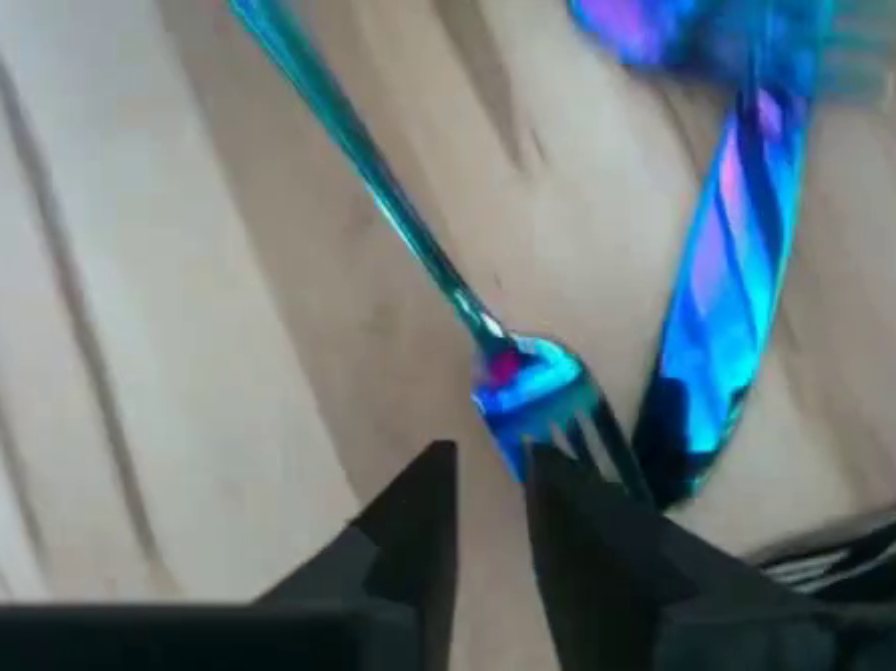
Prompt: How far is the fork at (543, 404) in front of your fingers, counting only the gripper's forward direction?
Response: 2.7cm

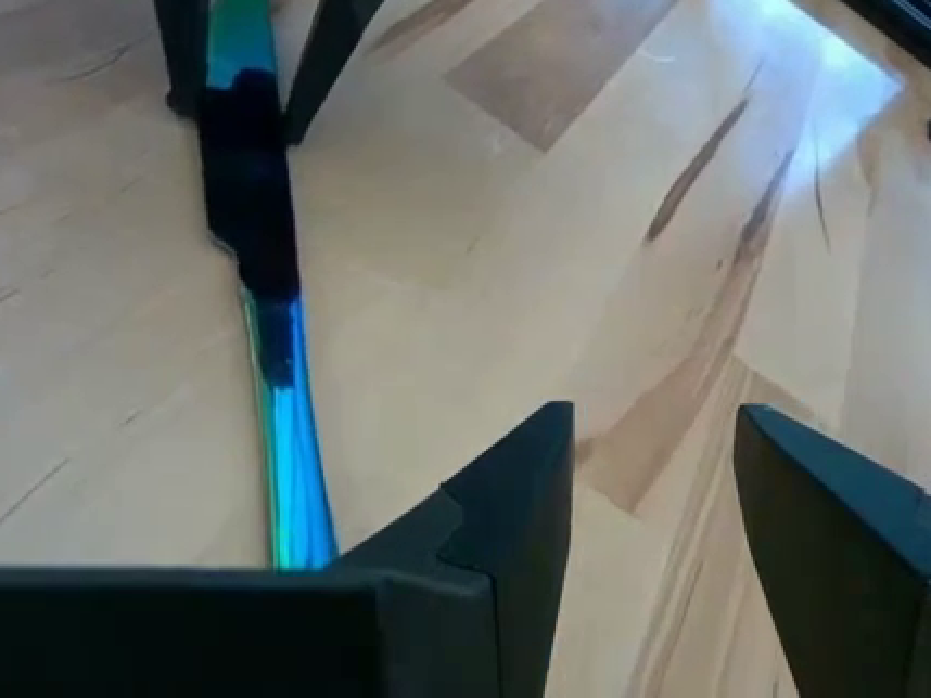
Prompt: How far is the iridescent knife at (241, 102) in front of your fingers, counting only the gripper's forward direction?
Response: 10.4cm

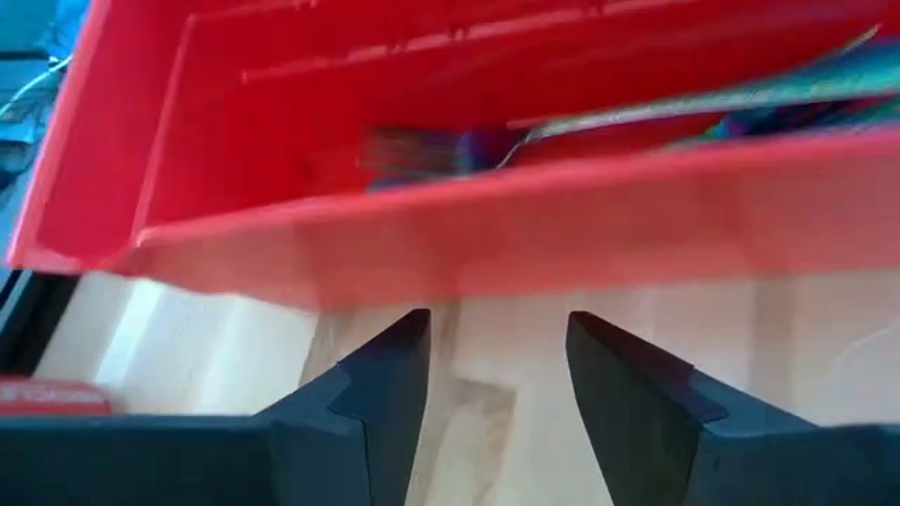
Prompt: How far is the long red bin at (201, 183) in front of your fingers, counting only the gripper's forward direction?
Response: 5.7cm

